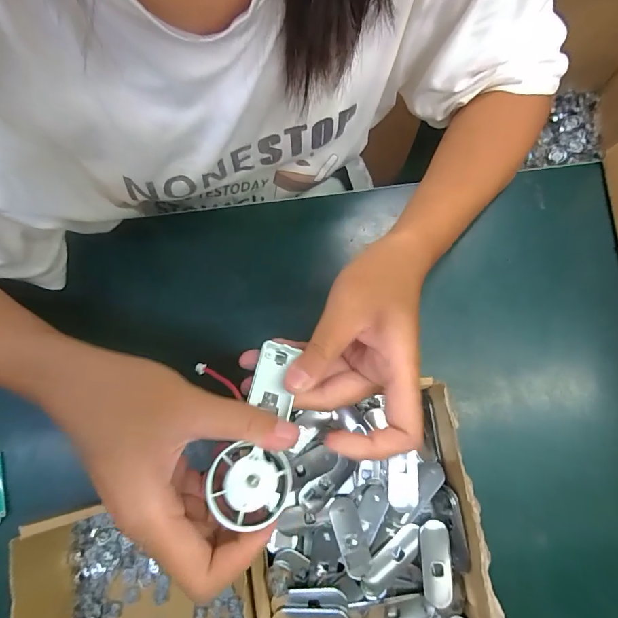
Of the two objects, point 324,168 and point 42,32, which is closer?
point 42,32

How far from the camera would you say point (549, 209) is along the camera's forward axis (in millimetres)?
339

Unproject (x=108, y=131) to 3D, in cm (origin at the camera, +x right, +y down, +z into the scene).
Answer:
(-12.4, -10.9, 24.0)

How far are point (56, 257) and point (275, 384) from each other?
0.715 feet

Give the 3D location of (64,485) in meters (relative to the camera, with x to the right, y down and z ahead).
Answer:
(-0.193, 0.139, 0.306)

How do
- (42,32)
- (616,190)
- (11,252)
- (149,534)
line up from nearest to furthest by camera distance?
1. (149,534)
2. (42,32)
3. (11,252)
4. (616,190)

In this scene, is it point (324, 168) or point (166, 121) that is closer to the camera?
point (166, 121)

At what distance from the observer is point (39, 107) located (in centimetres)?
20.7

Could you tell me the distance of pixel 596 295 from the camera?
0.323 meters

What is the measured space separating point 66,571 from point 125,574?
0.138 feet

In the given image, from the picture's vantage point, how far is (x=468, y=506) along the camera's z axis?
24.4cm

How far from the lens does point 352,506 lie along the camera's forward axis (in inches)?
10.54

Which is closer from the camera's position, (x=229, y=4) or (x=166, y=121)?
(x=229, y=4)

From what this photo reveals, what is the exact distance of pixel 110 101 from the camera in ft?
0.734

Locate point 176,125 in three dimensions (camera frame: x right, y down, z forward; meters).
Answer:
(-0.086, -0.120, 0.254)

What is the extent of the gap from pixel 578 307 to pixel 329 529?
0.865ft

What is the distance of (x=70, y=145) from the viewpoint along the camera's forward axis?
0.237 meters

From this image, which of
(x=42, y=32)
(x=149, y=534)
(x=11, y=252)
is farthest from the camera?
(x=11, y=252)

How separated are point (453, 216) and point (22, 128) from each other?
26.2 centimetres

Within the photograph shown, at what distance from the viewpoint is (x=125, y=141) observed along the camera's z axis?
0.251m

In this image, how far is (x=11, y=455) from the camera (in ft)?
1.016

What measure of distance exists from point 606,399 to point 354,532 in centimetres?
22.4

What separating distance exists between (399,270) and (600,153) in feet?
3.899
